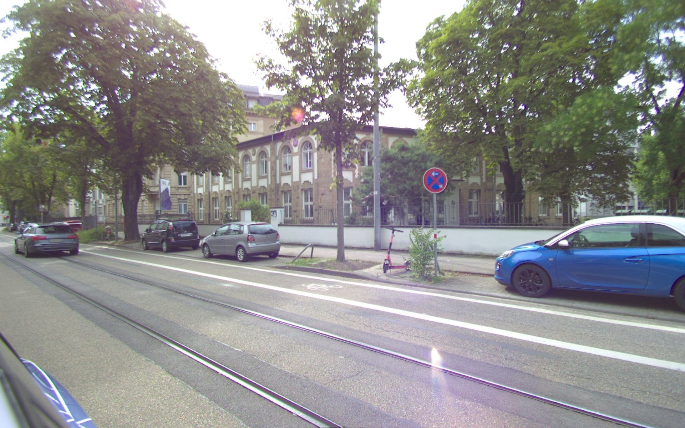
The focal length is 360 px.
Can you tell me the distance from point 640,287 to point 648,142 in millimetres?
12317

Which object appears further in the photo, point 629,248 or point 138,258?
point 138,258

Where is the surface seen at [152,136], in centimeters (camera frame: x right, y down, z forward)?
(-1083, -432, 2083)

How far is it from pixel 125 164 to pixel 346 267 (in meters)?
18.6

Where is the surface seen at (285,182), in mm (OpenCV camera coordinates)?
(-4077, -2363, 28266)

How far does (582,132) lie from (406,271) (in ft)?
35.3

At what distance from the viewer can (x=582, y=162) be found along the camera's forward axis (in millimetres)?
16414

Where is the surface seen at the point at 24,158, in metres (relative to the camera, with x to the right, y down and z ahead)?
(-34.70, -5.81, 39.43)

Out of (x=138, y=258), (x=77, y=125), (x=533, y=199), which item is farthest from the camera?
(x=533, y=199)

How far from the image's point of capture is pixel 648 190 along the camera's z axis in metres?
41.5

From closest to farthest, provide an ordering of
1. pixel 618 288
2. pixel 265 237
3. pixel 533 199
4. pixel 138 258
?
pixel 618 288 → pixel 265 237 → pixel 138 258 → pixel 533 199

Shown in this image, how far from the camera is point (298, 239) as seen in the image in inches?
712

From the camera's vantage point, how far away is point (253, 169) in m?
31.2

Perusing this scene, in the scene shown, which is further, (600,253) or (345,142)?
(345,142)

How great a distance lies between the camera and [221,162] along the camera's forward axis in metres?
19.2

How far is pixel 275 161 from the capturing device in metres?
29.1

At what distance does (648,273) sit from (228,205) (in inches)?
1306

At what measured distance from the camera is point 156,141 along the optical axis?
1974cm

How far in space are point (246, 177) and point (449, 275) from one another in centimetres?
2629

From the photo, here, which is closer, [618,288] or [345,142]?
[618,288]

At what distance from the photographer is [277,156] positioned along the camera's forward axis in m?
29.0

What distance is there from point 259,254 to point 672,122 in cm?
1657

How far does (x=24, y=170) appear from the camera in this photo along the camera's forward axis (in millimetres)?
39734
